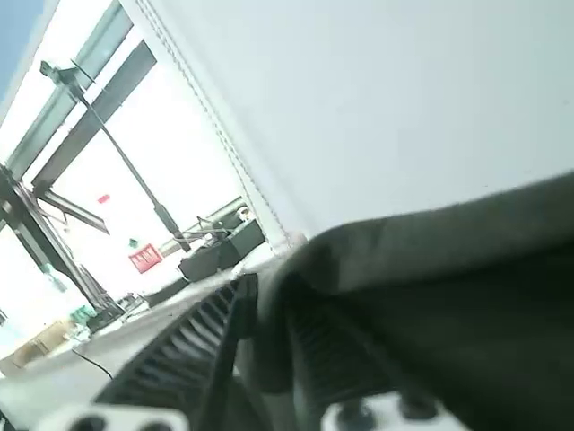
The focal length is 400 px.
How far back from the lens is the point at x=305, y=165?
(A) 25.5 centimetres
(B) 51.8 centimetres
(B) 51.8 centimetres
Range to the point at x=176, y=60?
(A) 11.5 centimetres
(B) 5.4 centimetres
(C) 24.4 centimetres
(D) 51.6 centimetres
(D) 51.6 centimetres
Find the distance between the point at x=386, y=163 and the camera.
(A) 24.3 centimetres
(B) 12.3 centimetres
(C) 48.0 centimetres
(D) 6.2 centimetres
(C) 48.0 centimetres
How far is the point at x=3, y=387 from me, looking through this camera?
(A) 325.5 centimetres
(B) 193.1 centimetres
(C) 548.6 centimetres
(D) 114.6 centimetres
(D) 114.6 centimetres
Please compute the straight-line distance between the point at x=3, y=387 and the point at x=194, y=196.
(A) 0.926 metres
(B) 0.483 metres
(A) 0.926 metres
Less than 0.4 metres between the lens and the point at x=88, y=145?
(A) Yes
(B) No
(B) No
